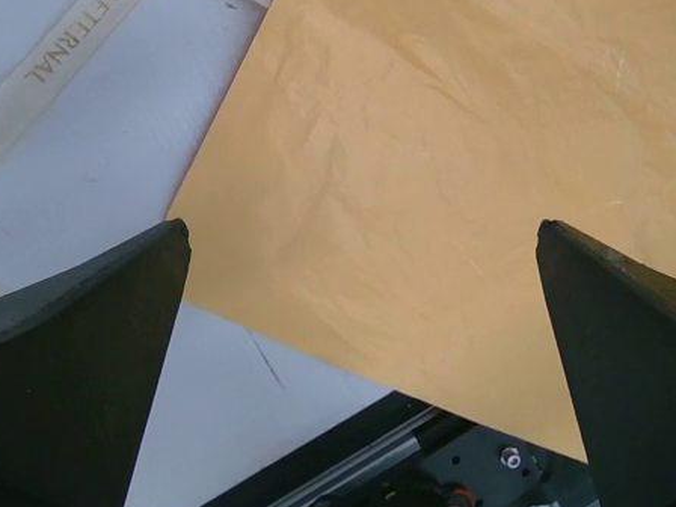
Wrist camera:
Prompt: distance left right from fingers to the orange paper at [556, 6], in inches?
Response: right: 4.9 inches

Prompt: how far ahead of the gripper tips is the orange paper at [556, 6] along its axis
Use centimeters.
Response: 24.9 centimeters

